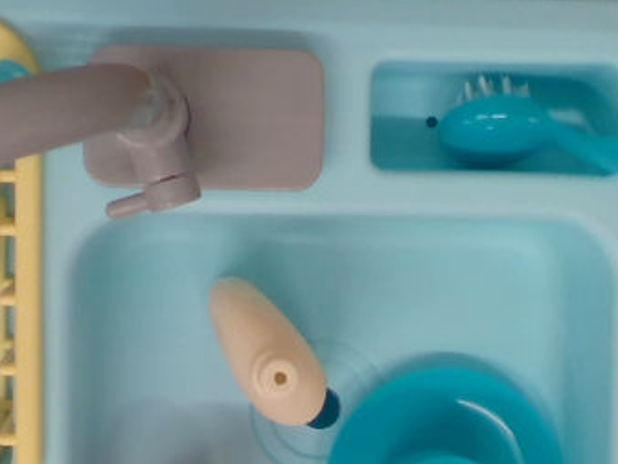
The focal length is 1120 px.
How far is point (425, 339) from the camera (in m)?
0.471
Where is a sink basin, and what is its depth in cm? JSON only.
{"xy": [561, 275], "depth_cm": 45.8}
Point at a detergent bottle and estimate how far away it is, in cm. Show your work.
Position in the image: (263, 352)
Edges: (232, 370), (297, 332)
Apparent size = sqrt((297 - 232)**2 + (370 - 332)**2) = 75 px
True size ~ 2.6 cm
Depth = focal length * true size / apparent size = 1120 * 2.6 / 75 = 38.8 cm
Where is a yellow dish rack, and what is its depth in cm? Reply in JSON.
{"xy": [19, 312], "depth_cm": 40.0}
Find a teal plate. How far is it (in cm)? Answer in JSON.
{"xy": [396, 426], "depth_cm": 45.3}
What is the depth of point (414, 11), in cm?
40.8
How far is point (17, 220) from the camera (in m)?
0.398
